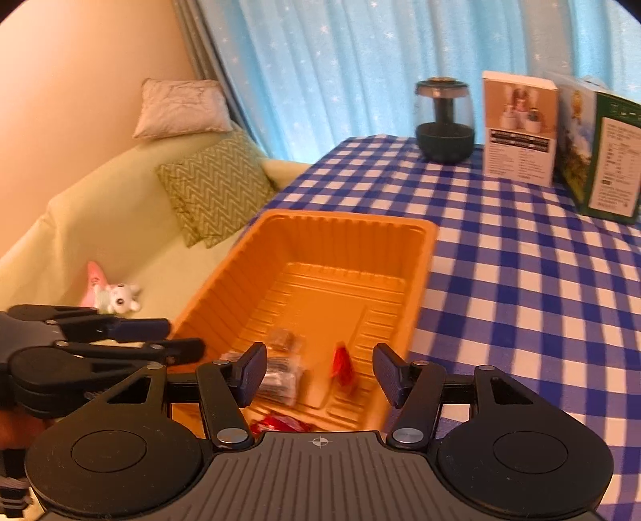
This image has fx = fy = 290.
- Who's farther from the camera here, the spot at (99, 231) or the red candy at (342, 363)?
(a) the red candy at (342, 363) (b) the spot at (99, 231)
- b
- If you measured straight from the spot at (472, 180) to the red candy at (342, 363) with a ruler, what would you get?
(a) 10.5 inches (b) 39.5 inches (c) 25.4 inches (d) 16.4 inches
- d
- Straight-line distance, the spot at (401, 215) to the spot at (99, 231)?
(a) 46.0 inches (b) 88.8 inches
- a
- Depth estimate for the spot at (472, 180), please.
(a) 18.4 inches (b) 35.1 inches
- a
